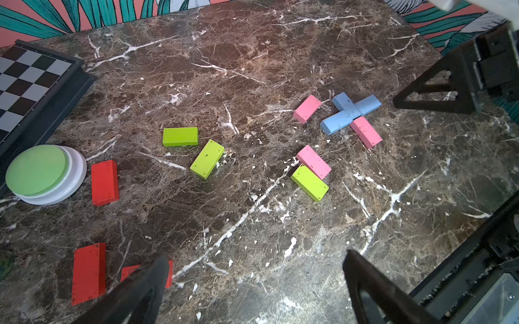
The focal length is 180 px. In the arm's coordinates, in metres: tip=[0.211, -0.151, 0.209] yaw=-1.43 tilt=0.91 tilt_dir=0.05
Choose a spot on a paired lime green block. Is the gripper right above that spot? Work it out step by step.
Paired lime green block: pixel (181, 136)
Going straight down, the gripper lands at: (239, 252)
Gap right in the image ~ -0.108 m
Gap up in the image ~ 0.171 m
Image right, in the arm's axes = (cos(yaw), sin(yaw)) = (cos(-1.43), sin(-1.43)) = (0.140, -0.990)
Image up, in the arm's axes = (-sin(yaw), cos(yaw)) = (0.990, 0.140)
Move = gap right * image right + gap up * image up = -0.108 * (0.140, -0.990) + 0.171 * (0.990, 0.140) = (0.154, 0.131) m
New position = tip + move = (0.211, -0.151) + (0.154, 0.131) = (0.365, -0.020) m
Length of the move = sqrt(0.154**2 + 0.131**2) = 0.202 m
Lined up (within 0.02 m)? 0.202 >= 0.02, so no
